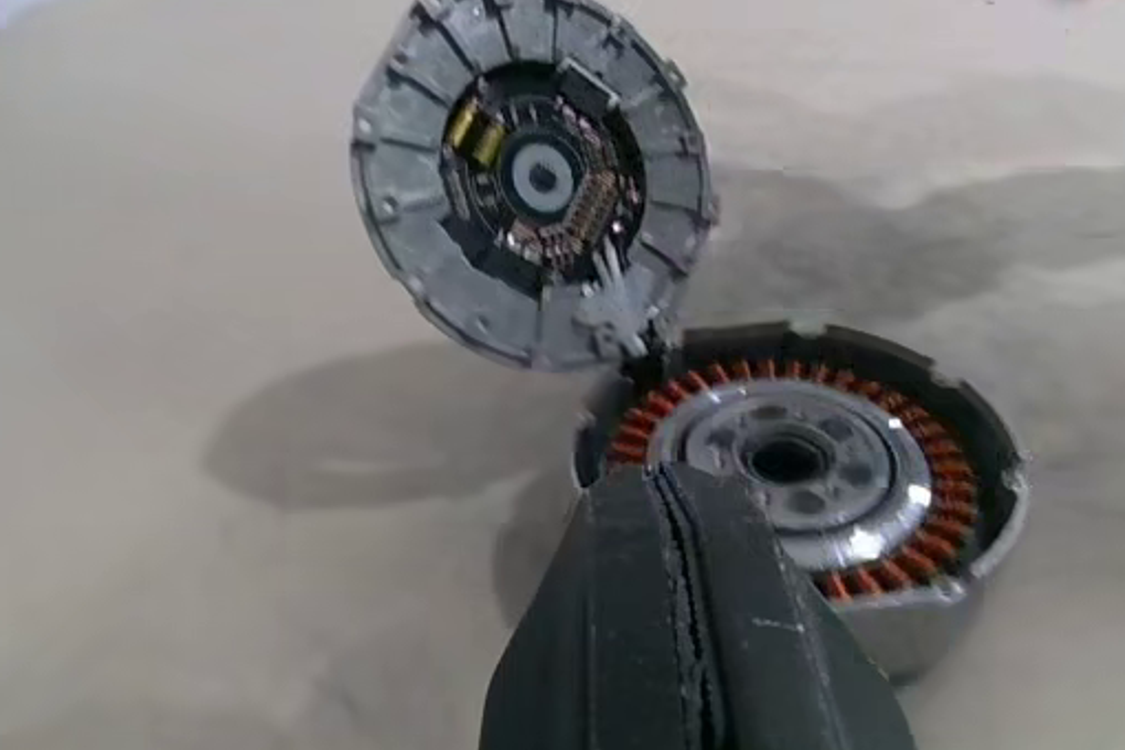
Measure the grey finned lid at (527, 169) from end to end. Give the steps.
Real size ≈ 8.7 cm
Endpoints: (372, 77), (691, 266)
Apparent size = √((691 - 372)² + (266 - 77)²) = 371 px
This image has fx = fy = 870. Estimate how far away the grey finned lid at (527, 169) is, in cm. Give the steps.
Depth = focal length · real size / apparent size = 870 · 8.7 / 371 = 20.4 cm
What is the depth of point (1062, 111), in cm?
38.7
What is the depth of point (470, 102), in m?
0.198
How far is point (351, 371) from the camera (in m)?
0.263
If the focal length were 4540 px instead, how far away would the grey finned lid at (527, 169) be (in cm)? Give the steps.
Depth = focal length · real size / apparent size = 4540 · 8.7 / 371 = 106.5 cm
